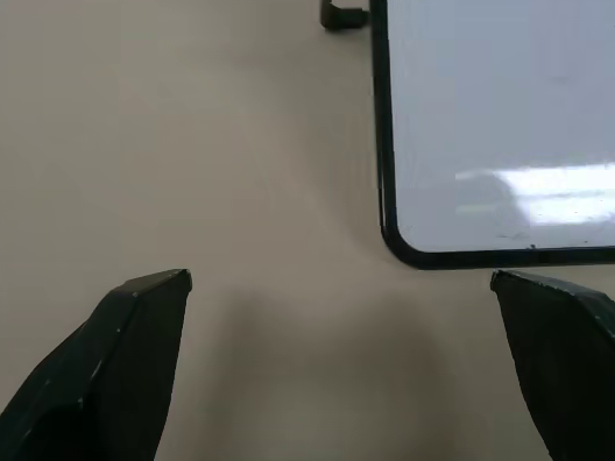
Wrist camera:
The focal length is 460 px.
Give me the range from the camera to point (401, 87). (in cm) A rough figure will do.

About 13 centimetres.

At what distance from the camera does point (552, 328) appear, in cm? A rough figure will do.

About 8 centimetres.

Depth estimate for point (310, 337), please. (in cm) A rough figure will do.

About 11 centimetres.

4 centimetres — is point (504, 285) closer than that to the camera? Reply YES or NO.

NO.

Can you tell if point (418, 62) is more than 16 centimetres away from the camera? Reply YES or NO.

NO.

